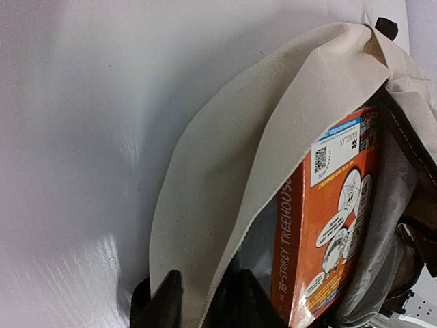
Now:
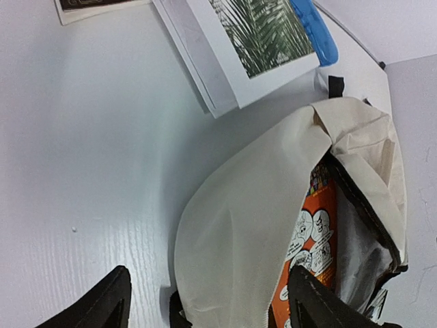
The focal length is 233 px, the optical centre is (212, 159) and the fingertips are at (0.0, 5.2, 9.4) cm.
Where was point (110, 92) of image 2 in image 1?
out of view
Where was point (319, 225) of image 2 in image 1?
[363, 196]
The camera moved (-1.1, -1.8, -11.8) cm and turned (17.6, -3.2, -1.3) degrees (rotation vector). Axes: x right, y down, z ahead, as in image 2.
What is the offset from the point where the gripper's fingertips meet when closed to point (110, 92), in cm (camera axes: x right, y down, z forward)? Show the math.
Match in image 1: out of view, so can't triangulate
Depth ≈ 17.6 cm
Right of the camera ≈ -8.5 cm
Down from the camera ≈ -5.6 cm
From the fingertips = (right, down, depth) - fingertips = (-8.5, -5.6, 17.6) - (0.0, 5.2, 9.4) = (-8.5, -10.8, 8.2) cm
Between the fingers? no
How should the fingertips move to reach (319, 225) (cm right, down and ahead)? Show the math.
Match in image 1: (363, 196)
Lens distortion: large, but it has little effect on this depth
With the camera's turn undone = (363, 196) rotated by (-17.6, 3.2, 1.3) degrees = (399, 284)
Disparity in x = 399 - 319 = 80 px
Pixels from centre = 399 - 212 = 187 px
Depth = (focal length × move right - pixels from centre × move ahead) / disparity = (233 × (-1.1) - 187 × (-11.8)) / 80 = (-256.3 - (-2206.6)) / 80 = 1950.3 / 80 = 24.4 cm
Right of the camera ≈ 12.5 cm
Down from the camera ≈ 7.7 cm
From the fingertips = (right, down, depth) - fingertips = (12.5, 7.7, 24.4) - (0.0, 5.2, 9.4) = (12.5, 2.5, 15.0) cm
Between the fingers? no
